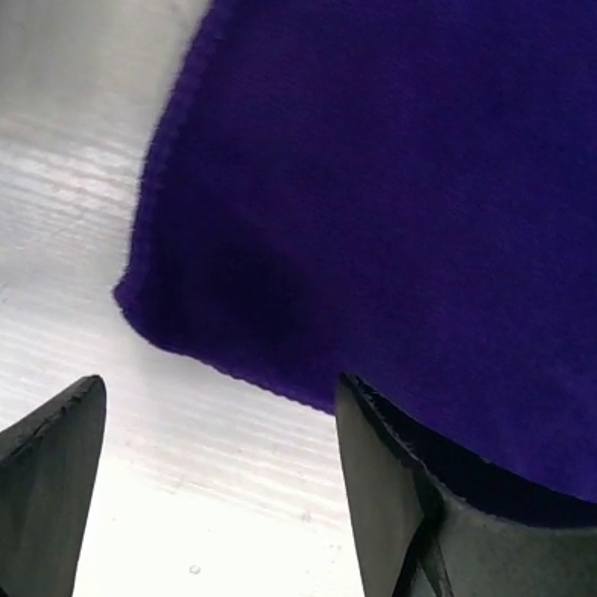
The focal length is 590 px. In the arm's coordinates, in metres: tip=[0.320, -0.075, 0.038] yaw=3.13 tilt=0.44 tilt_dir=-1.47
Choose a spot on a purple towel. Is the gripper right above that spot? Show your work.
Purple towel: at (438, 176)
Spot straight below the gripper: (229, 336)
Error right in the picture ~ 0.054 m
Error up in the picture ~ 0.048 m
Picture right, in the arm's axes = (cos(yaw), sin(yaw)) = (cos(3.13), sin(3.13)) = (-1.000, 0.012)
Picture up, in the arm's axes = (-sin(yaw), cos(yaw)) = (-0.012, -1.000)
Move = error right * picture right + error up * picture up = 0.054 * (-1.000, 0.012) + 0.048 * (-0.012, -1.000) = (-0.055, -0.047) m
New position = tip + move = (0.320, -0.075) + (-0.055, -0.047) = (0.265, -0.122) m
Distance to move = sqrt((-0.055)**2 + (-0.047)**2) = 0.072 m
Lined up (within 0.02 m)? 0.072 >= 0.02, so no
